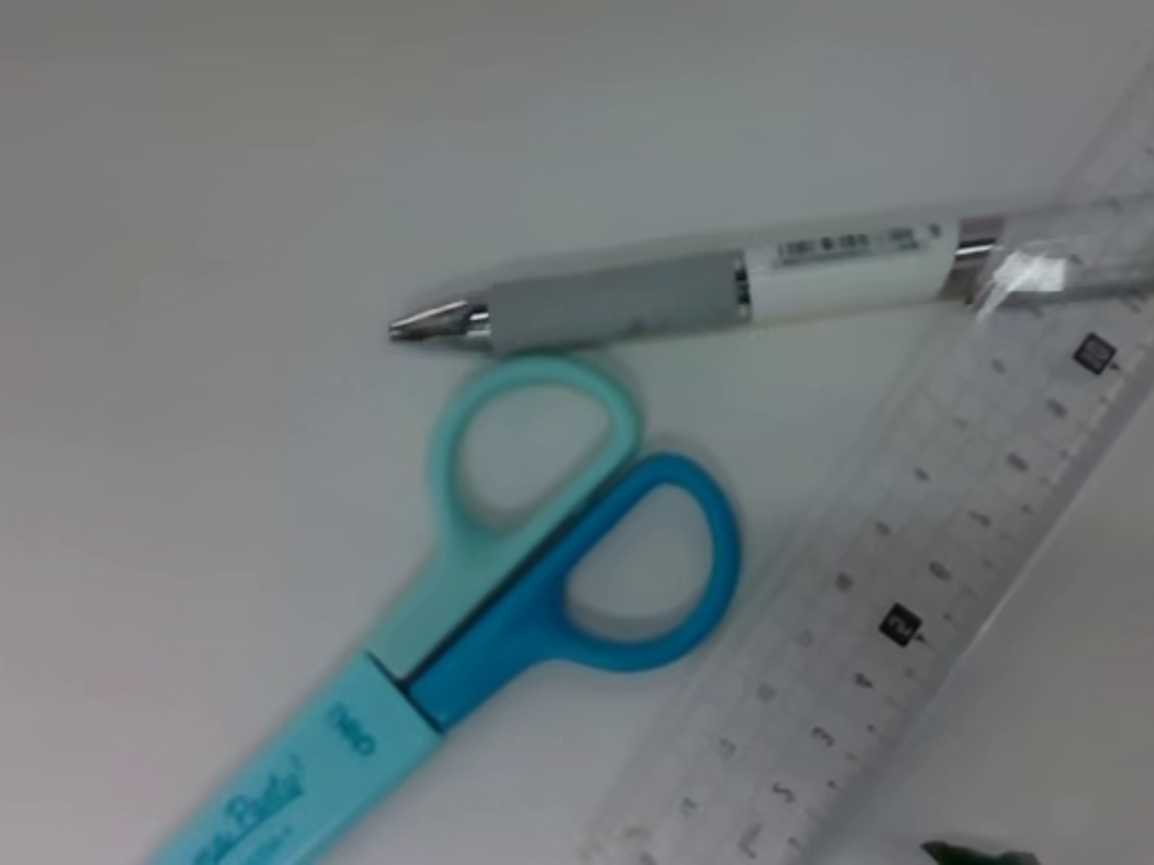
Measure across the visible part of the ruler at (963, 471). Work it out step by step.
Actual span ~ 3.2 cm
Edges: (880, 411), (1047, 531)
Apparent span = sqrt((1047 - 880)**2 + (531 - 411)**2) = 206 px
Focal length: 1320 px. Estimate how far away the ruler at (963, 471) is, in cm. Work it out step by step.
Depth = focal length * actual span / apparent span = 1320 * 3.2 / 206 = 20.5 cm
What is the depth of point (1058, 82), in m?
0.220
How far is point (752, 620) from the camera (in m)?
0.205
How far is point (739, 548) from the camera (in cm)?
20.6
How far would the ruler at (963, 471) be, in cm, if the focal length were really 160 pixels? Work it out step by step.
Depth = focal length * actual span / apparent span = 160 * 3.2 / 206 = 2.5 cm
